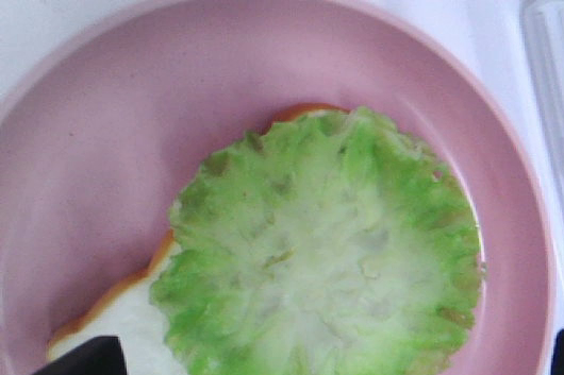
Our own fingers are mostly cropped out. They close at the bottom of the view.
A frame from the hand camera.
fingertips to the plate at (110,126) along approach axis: 0.07 m
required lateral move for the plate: left
